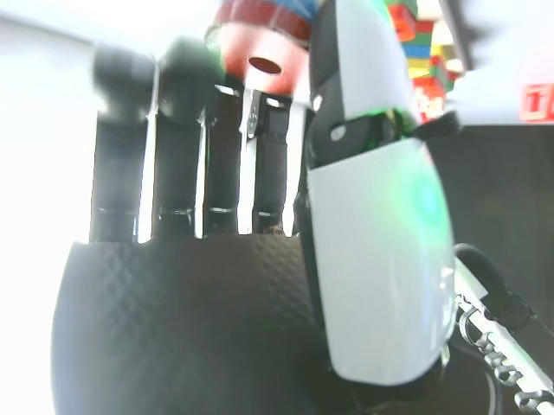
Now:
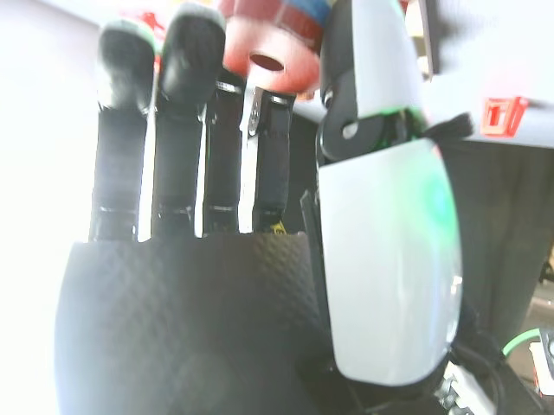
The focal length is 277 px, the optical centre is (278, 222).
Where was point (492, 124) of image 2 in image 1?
[531, 110]
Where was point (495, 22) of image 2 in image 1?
[524, 21]
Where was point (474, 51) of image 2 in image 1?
[508, 46]
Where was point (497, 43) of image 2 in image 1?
[529, 38]
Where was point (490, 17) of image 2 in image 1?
[518, 18]
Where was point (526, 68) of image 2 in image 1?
out of view
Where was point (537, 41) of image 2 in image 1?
out of view
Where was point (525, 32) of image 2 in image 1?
out of view
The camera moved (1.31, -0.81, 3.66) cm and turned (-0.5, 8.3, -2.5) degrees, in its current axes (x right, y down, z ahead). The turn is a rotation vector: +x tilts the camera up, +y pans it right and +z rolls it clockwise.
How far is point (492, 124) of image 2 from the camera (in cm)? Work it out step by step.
Match in image 1: (531, 110)
Lens distortion: too large to triangulate
Estimated depth ≈ 29.8 cm
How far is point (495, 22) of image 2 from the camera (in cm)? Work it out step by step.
Match in image 1: (524, 21)
Lens distortion: too large to triangulate
Estimated depth ≈ 16.0 cm
